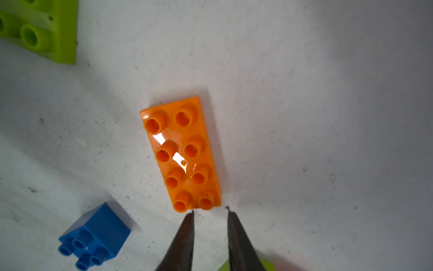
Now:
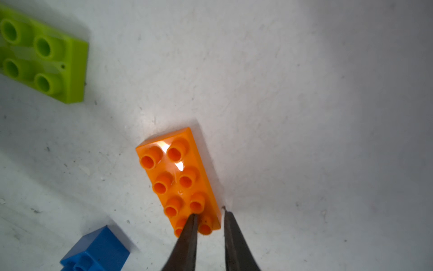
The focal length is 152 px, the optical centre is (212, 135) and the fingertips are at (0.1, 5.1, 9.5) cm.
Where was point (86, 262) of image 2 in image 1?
[85, 237]
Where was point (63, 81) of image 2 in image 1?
[52, 36]
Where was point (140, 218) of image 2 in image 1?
[140, 192]
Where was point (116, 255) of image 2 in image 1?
[116, 234]
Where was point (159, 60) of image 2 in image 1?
[153, 10]
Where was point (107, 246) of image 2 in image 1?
[107, 224]
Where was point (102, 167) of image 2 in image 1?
[98, 137]
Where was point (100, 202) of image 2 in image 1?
[98, 177]
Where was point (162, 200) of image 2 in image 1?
[163, 171]
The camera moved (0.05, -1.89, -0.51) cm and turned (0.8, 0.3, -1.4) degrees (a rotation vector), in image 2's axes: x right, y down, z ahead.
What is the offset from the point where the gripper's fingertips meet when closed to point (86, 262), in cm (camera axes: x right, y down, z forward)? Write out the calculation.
Match in image 1: (85, 237)
Lens distortion: small
Corrected for the turn = (85, 237) rotated by (-0.8, -0.3, 1.4) degrees = (80, 237)
Disparity in y = 237 - 262 = -25 px
Pixels from centre = 237 - 135 = 102 px
Depth = (focal length * move down - pixels from centre * move ahead) / disparity = (152 * (-1.89) - 102 * (-0.51)) / (-25) = (-287.28 - (-52.02)) / (-25) = -235.26 / (-25) = 9.4 cm
Right of the camera: about -7.8 cm
Down from the camera: about 7.4 cm
Offset = (right, down, depth) - fingertips = (-7.8, 7.4, 9.4) - (0.1, 5.1, 9.5) = (-7.9, 2.3, -0.1) cm
Between the fingers? no
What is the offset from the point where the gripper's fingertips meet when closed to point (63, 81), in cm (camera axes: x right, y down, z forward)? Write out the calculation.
Match in image 1: (52, 36)
Lens distortion: small
Corrected for the turn = (52, 36) rotated by (-0.8, -0.3, 1.4) degrees = (54, 35)
Disparity in y = 35 - 81 = -46 px
Pixels from centre = 35 - 135 = -100 px
Depth = (focal length * move down - pixels from centre * move ahead) / disparity = (152 * (-1.89) - (-100) * (-0.51)) / (-46) = (-287.28 - 51) / (-46) = -338.28 / (-46) = 7.4 cm
Right of the camera: about -7.3 cm
Down from the camera: about -2.4 cm
Offset = (right, down, depth) - fingertips = (-7.3, -2.4, 7.4) - (0.1, 5.1, 9.5) = (-7.4, -7.5, -2.1) cm
Between the fingers? no
